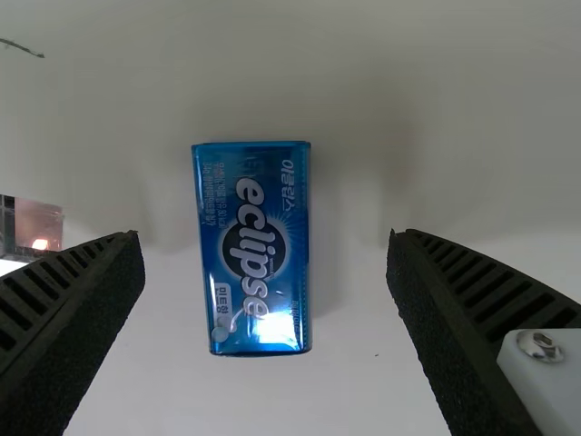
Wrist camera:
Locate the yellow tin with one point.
Not in the image.

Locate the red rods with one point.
Not in frame.

how far apart the surface at (x=127, y=16) and the surface at (x=206, y=277)
Roughly is fine. Spell it out.
Ten centimetres.

Find a blue box and give the pixel.
(x=250, y=314)

